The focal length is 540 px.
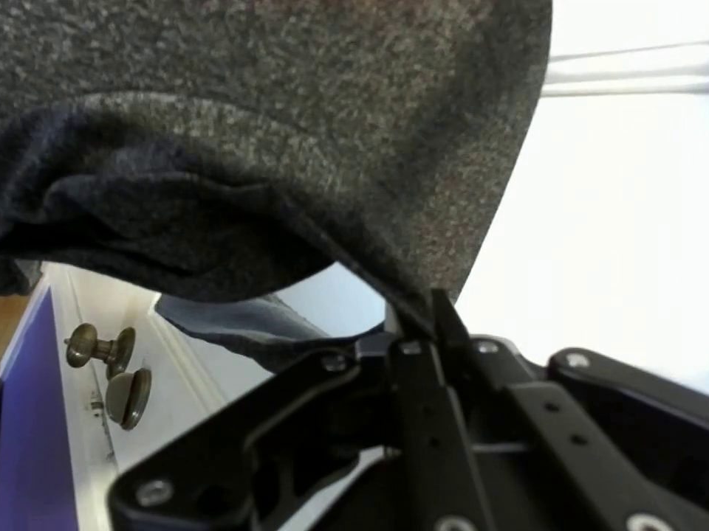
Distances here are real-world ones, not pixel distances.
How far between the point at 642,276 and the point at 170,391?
1.423ft

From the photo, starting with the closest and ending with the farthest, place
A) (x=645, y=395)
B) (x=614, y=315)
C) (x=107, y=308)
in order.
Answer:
1. (x=645, y=395)
2. (x=614, y=315)
3. (x=107, y=308)

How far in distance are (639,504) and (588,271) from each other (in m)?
0.179

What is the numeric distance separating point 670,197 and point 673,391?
137 millimetres

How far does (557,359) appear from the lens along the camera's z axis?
126mm

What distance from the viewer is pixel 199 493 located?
84 mm

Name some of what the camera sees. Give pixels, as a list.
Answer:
- cap [286, 110]

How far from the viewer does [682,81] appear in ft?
0.762

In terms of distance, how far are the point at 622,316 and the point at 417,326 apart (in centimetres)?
12.3

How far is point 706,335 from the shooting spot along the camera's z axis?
20.0 centimetres

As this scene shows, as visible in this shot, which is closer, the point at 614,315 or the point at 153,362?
the point at 614,315

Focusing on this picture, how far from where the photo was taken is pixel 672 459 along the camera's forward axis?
10.8cm

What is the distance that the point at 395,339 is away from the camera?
5.29 inches

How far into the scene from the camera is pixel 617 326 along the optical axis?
0.223 metres

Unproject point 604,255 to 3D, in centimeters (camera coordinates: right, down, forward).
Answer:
(10.5, -0.4, 23.7)

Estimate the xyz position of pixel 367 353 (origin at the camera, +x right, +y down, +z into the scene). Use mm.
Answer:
(3, 21, 130)

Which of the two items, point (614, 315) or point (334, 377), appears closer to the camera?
point (334, 377)

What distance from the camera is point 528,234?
0.268 metres
